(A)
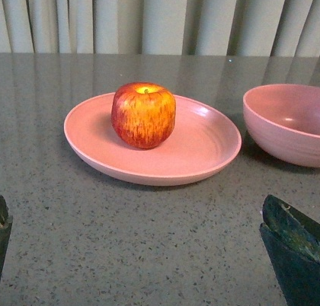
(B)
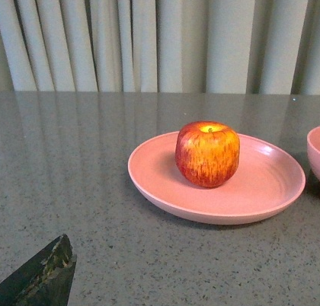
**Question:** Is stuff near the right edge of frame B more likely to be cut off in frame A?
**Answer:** No.

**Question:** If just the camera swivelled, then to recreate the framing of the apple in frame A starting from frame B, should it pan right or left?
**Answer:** Right.

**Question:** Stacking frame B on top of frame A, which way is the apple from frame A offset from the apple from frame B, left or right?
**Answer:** Left.

